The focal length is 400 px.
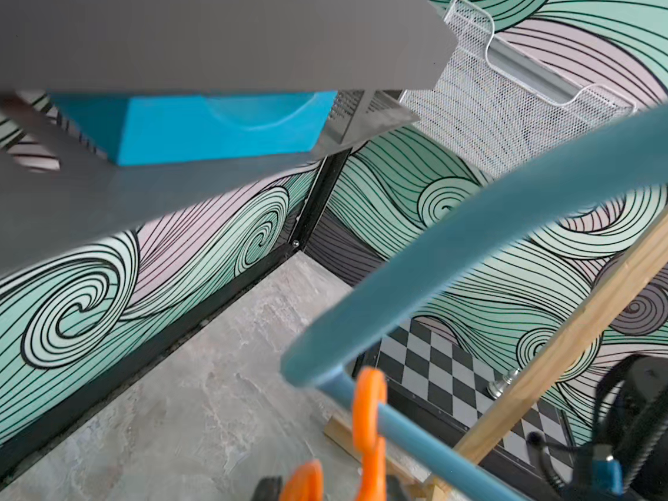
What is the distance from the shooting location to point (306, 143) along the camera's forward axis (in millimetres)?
137

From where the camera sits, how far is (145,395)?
1.315 feet

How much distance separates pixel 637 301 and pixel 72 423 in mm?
799

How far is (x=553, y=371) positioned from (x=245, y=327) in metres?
0.37

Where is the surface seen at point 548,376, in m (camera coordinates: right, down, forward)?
(0.200, 0.111, 0.368)

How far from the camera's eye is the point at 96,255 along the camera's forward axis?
0.33 meters

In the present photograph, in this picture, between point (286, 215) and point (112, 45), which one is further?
point (286, 215)

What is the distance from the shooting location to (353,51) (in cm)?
12.0

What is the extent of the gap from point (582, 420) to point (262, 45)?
0.89 meters

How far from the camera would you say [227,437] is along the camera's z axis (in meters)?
0.41

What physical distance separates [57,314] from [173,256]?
0.14 metres

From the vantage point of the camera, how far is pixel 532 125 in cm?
55.9

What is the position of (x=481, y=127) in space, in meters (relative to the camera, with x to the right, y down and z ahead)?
(0.211, -0.164, 0.581)

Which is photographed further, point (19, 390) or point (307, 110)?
point (19, 390)

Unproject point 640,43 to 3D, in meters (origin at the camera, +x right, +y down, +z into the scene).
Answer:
(0.417, -0.262, 0.559)

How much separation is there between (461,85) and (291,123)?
0.52 metres

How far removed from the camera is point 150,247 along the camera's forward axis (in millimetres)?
397

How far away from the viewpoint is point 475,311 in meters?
0.75

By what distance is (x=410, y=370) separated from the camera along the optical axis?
1.851ft

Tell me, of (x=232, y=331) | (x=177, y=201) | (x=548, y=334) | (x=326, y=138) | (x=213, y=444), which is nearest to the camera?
(x=177, y=201)

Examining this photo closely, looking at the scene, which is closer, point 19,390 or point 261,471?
point 19,390

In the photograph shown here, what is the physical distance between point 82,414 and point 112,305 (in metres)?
0.10

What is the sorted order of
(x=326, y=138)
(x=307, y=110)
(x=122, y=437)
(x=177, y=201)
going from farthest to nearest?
(x=122, y=437) → (x=326, y=138) → (x=307, y=110) → (x=177, y=201)
